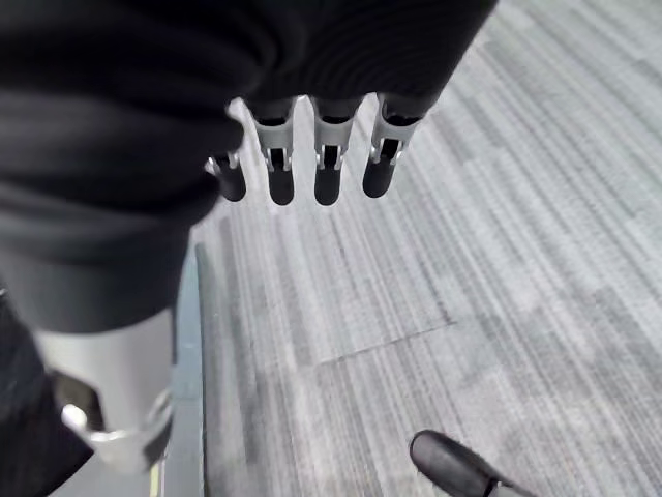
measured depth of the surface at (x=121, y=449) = 91 mm
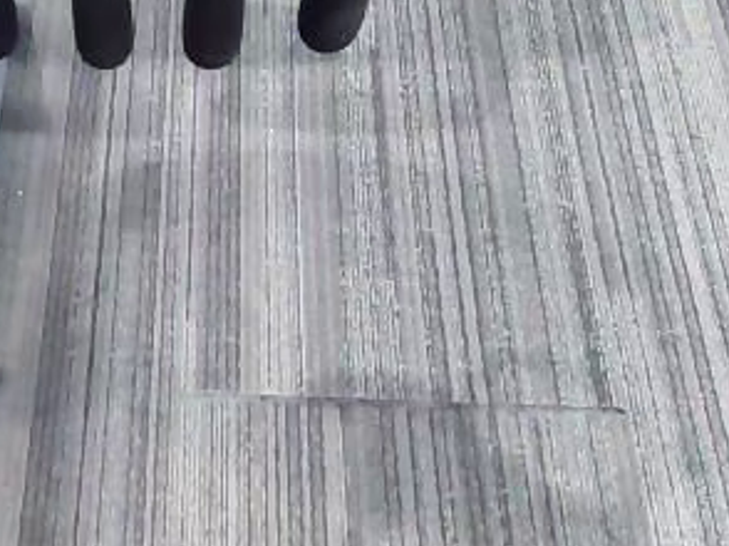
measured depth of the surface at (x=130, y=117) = 583 mm
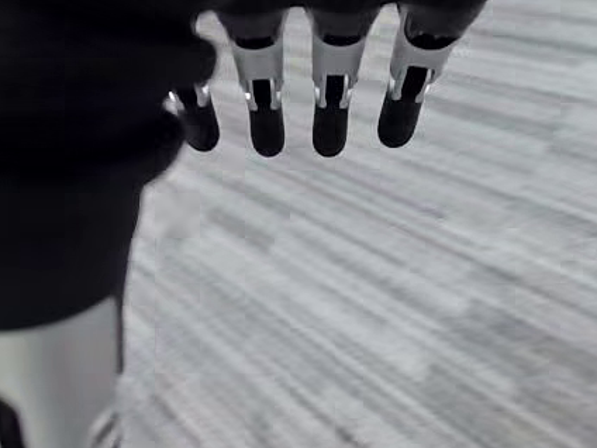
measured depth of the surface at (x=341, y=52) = 143 mm
